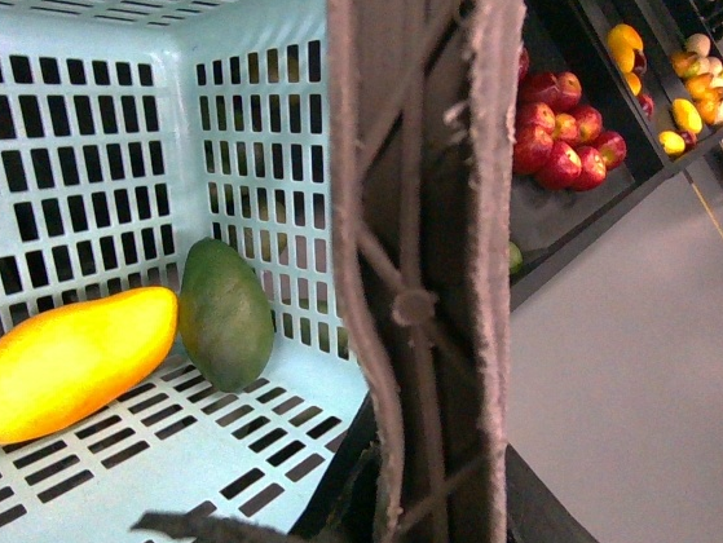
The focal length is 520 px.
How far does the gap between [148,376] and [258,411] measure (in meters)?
0.075

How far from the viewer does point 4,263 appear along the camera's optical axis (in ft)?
0.906

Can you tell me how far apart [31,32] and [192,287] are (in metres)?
0.150

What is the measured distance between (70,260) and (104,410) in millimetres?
87

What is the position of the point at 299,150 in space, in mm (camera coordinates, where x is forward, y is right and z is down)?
(286, -34, -66)

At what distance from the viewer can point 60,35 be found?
10.81 inches

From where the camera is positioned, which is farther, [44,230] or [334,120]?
[44,230]

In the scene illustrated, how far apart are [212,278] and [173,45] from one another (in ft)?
0.462

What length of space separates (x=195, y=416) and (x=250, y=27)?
0.691 feet

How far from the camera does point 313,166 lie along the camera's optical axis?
0.277 metres

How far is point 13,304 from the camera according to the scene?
0.281 metres

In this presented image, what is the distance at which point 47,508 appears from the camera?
22.9 cm

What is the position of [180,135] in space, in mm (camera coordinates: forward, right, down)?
(325, -112, -85)

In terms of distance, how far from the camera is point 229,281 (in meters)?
0.301

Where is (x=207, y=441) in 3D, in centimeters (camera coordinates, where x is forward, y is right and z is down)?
(26.6, -8.0, 8.8)

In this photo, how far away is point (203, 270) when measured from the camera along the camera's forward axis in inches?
12.02

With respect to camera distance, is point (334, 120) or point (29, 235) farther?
point (29, 235)

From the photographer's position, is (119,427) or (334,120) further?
(119,427)

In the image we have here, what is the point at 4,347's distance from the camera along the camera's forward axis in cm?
25.0

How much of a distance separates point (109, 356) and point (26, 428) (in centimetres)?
4.9

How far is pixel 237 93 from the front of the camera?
11.65 inches
